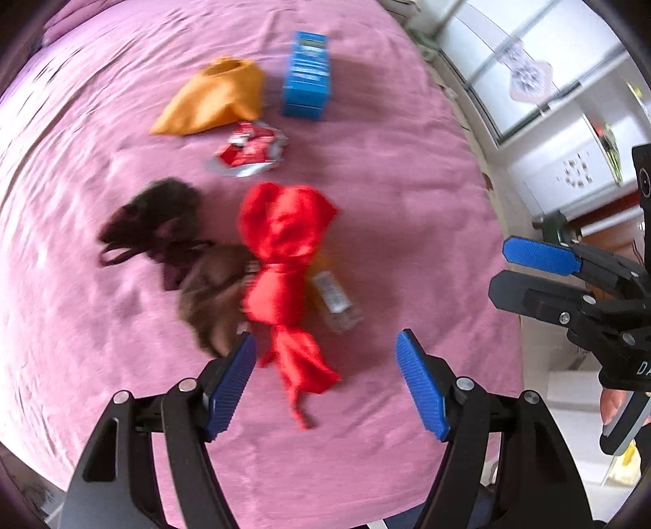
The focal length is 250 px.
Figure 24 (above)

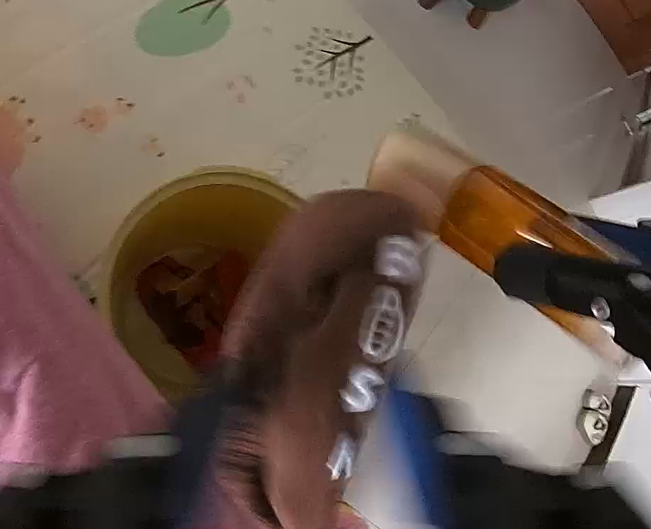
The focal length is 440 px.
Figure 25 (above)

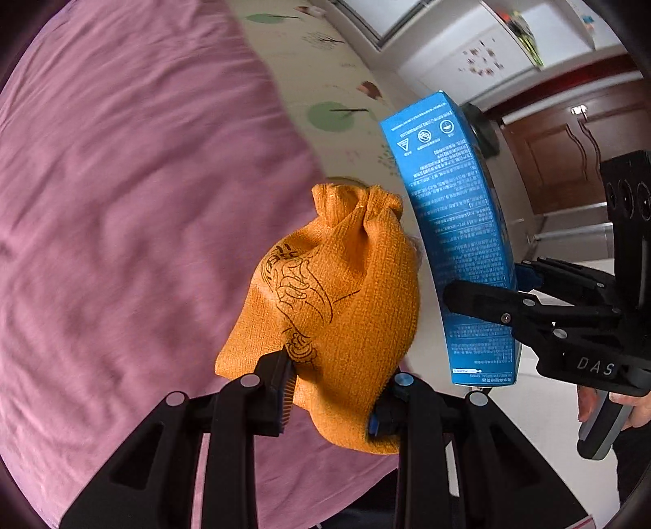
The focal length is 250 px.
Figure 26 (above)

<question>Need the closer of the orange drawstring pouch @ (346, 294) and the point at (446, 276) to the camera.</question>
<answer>The orange drawstring pouch @ (346, 294).</answer>
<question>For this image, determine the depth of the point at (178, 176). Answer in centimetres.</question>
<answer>16.9 cm.</answer>
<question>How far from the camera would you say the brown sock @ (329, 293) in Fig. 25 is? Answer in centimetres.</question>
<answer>9.7 cm.</answer>
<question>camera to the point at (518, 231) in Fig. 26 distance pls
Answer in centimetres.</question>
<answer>148.1 cm.</answer>
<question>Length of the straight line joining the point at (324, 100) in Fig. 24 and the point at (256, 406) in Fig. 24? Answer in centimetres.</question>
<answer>29.9 cm.</answer>
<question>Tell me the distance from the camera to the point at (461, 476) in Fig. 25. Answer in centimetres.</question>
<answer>6.7 cm.</answer>
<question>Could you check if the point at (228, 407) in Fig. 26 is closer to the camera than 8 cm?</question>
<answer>Yes.</answer>
